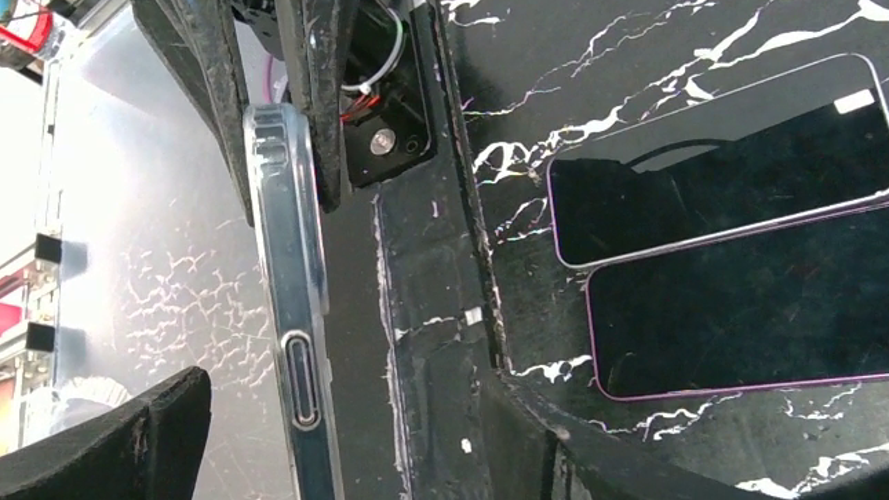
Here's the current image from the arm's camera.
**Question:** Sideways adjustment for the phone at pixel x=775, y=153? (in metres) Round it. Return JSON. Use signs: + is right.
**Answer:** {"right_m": 0.19}

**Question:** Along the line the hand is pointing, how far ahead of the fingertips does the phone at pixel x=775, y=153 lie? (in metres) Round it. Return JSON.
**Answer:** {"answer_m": 0.14}

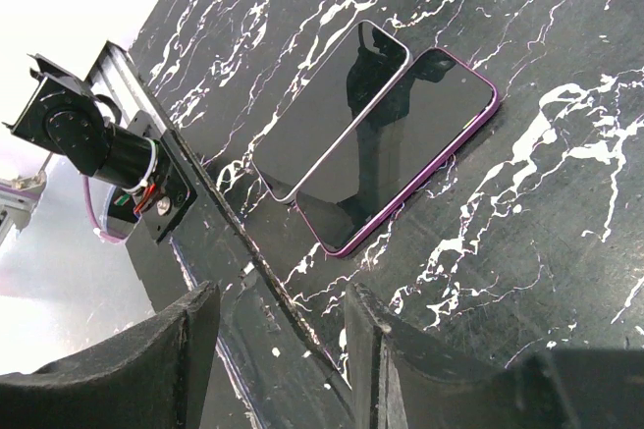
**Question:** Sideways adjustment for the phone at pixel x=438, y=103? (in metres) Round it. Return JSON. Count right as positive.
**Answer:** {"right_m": 0.10}

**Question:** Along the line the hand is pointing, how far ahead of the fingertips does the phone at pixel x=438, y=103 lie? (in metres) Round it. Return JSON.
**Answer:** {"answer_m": 0.15}

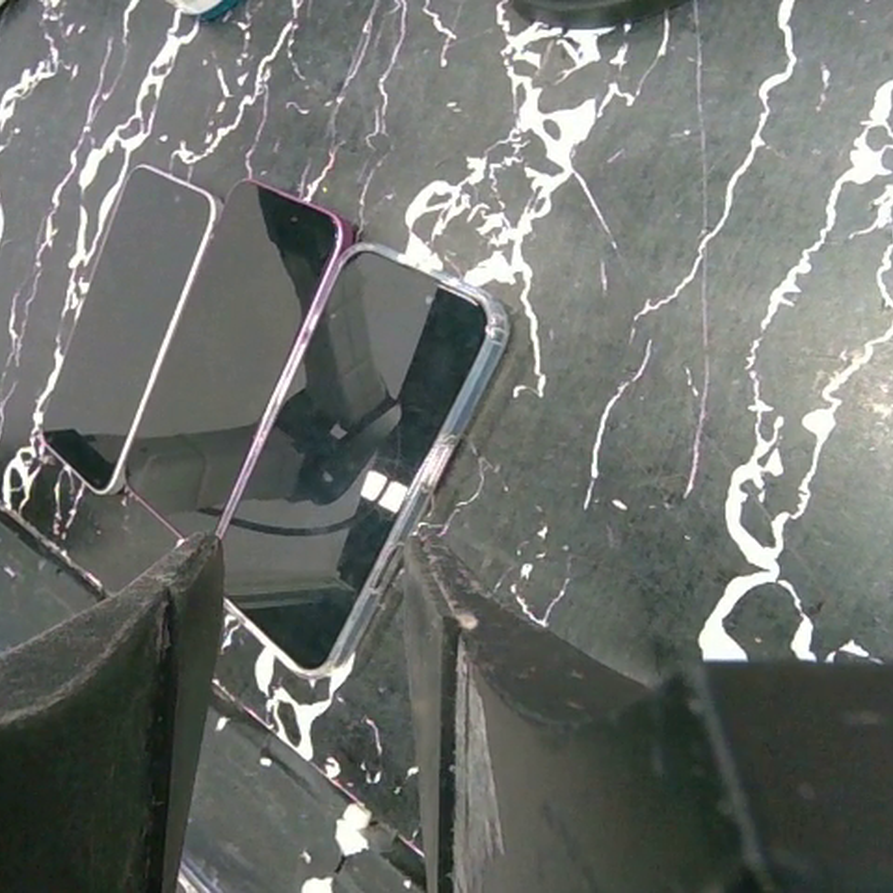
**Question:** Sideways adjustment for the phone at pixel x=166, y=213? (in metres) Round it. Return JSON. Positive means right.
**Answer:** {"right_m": -0.07}

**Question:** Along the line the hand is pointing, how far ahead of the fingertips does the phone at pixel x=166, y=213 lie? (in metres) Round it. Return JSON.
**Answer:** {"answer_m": 0.23}

